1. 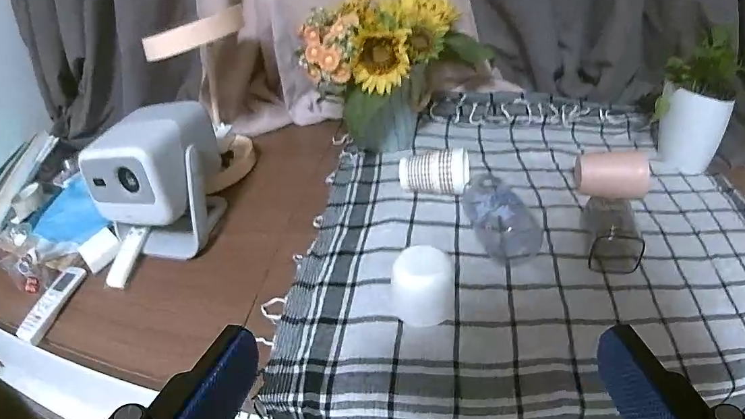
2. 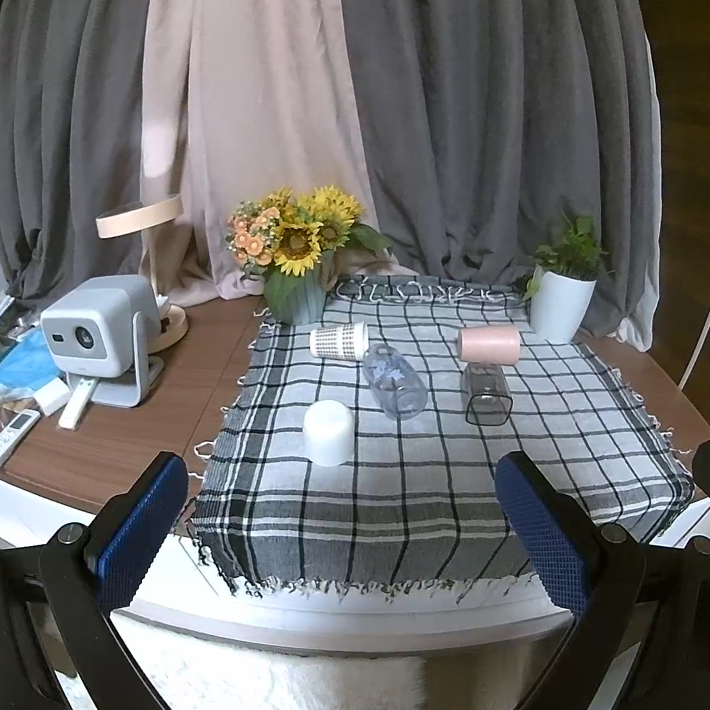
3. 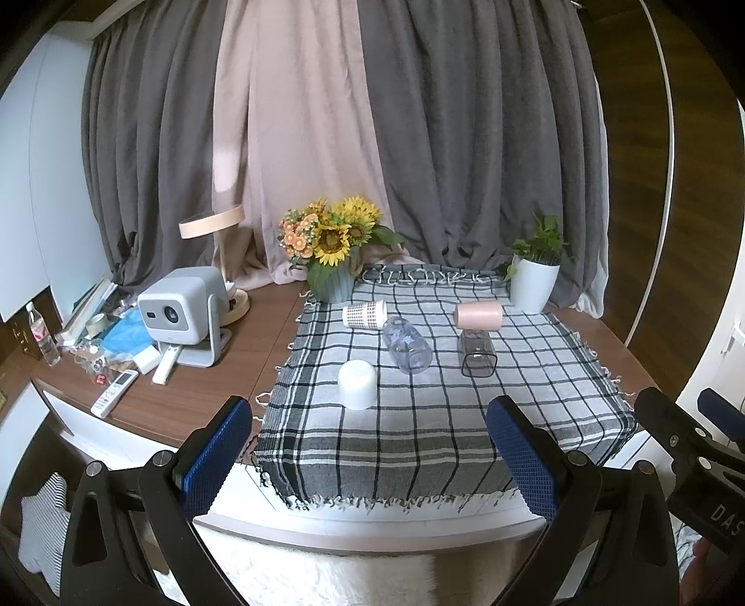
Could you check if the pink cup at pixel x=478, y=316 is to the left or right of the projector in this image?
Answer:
Right.
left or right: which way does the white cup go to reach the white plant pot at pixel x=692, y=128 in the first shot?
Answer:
Right.
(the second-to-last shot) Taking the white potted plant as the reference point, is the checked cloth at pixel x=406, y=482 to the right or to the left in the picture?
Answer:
Left.
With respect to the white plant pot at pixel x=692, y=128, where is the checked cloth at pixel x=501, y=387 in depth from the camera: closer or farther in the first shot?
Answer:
Closer.
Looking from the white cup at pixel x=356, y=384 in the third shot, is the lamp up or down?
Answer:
Up.
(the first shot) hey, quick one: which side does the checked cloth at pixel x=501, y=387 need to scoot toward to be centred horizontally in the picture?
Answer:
Left.
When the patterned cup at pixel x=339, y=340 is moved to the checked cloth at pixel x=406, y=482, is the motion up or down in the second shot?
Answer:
Down.
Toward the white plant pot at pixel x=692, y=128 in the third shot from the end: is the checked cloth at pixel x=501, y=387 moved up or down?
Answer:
Up.
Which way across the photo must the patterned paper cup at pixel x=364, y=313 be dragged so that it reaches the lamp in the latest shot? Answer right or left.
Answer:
Left.
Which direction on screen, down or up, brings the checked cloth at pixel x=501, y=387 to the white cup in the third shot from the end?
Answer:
Up.
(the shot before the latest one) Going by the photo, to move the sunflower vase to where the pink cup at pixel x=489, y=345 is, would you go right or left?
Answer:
Right.
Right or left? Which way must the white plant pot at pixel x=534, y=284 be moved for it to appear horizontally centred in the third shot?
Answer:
Left.
